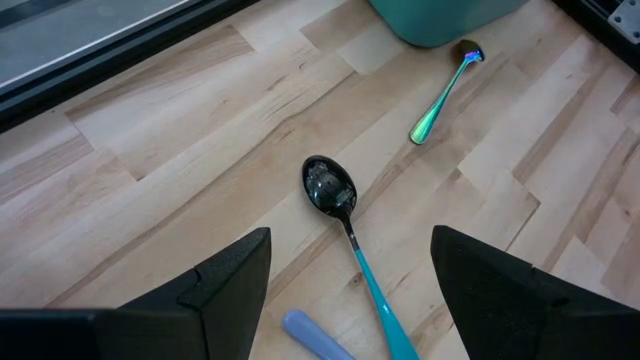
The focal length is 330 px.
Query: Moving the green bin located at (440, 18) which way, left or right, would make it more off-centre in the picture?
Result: Right.
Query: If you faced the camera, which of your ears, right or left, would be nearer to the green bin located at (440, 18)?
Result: Left.
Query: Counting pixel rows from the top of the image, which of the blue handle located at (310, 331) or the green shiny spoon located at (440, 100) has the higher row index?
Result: The blue handle.
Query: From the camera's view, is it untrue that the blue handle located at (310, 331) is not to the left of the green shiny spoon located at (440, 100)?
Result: Yes.
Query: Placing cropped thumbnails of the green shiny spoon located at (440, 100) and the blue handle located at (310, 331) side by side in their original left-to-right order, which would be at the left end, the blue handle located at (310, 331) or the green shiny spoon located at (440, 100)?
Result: The blue handle.
